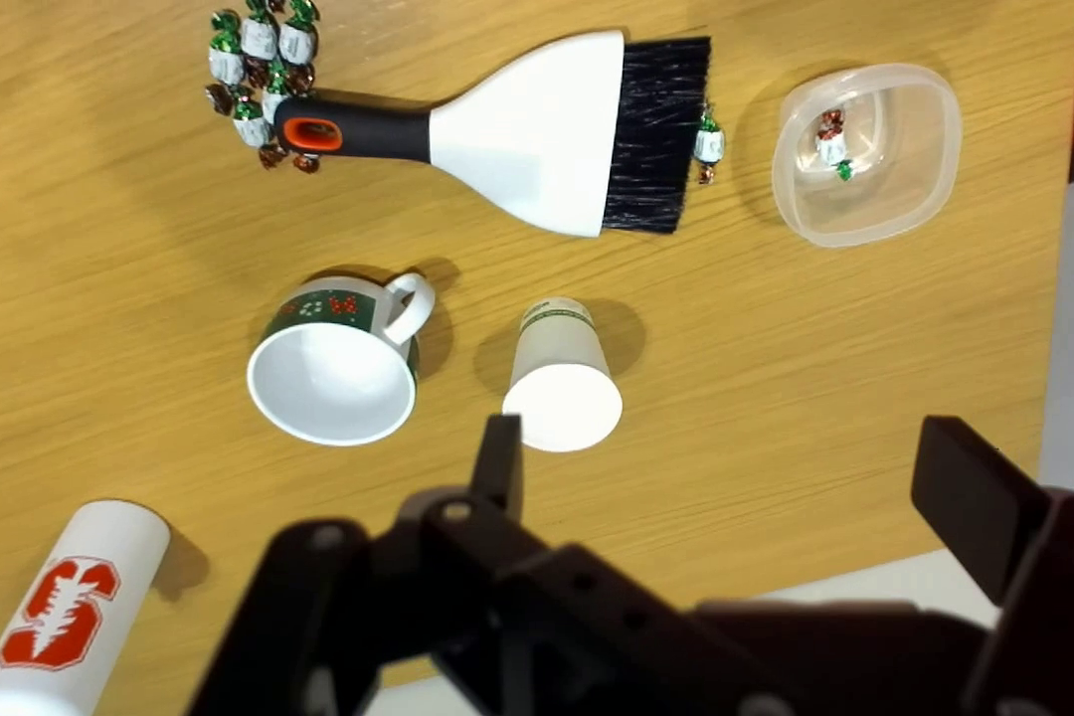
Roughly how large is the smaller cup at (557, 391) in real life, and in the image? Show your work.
Physical span ≈ 12.3 cm
Edge pixels: (527, 310), (579, 449)
Apparent span = √((579 - 527)² + (449 - 310)²) = 148 px
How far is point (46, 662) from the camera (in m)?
0.596
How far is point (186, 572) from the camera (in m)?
0.813
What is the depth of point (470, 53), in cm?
48.8
